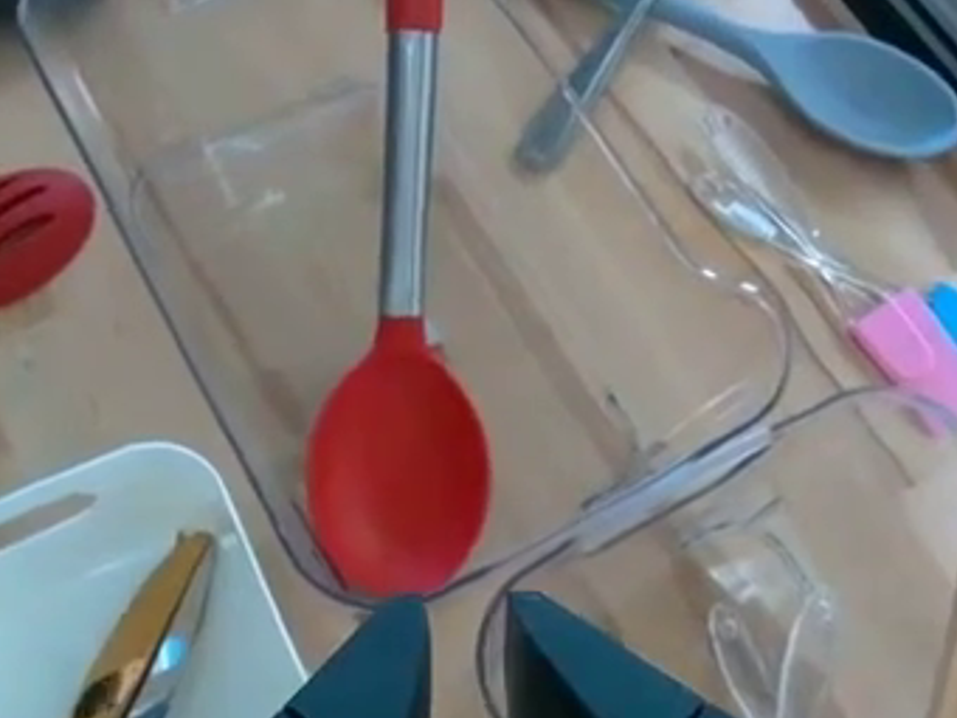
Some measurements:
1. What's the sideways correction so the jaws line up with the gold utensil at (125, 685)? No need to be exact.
Left 0.10 meters.
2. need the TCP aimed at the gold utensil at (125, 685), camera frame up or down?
Down.
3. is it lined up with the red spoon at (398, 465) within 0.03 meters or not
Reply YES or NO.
NO.
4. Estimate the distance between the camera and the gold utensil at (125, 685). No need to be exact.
0.32 meters.
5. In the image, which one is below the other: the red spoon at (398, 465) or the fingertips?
The fingertips.
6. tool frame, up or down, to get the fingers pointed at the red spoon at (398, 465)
Down.
